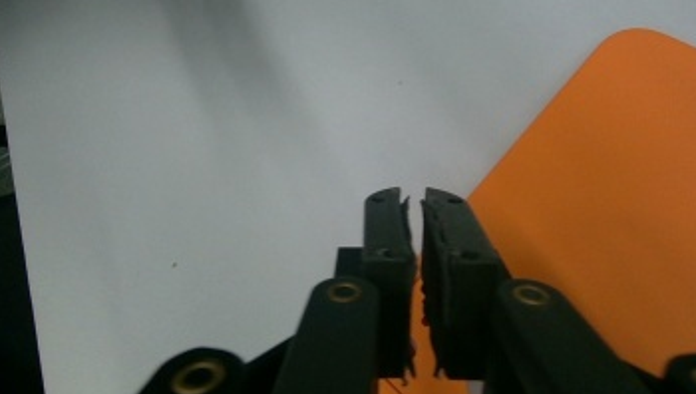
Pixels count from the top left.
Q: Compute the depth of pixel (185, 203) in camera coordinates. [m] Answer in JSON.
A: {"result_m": 0.182}
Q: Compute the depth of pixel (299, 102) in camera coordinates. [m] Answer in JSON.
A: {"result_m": 0.186}
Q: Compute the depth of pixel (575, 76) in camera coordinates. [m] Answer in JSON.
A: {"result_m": 0.146}
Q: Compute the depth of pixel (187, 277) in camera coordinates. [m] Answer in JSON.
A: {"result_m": 0.169}
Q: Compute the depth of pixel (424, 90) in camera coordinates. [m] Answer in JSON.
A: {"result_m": 0.172}
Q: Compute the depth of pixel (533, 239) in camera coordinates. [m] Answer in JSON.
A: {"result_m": 0.130}
